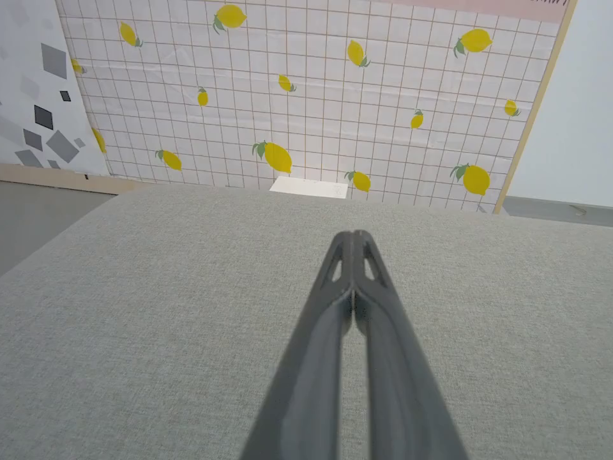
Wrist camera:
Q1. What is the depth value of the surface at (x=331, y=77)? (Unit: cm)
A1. ~79.9 cm

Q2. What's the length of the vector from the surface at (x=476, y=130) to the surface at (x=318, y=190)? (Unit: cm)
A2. ~47.2 cm

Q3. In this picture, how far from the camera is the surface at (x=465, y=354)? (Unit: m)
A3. ~0.220 m

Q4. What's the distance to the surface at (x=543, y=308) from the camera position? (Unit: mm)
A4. ~254 mm

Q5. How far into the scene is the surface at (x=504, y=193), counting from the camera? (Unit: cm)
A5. ~88.3 cm

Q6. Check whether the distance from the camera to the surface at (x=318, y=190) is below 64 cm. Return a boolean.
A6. False

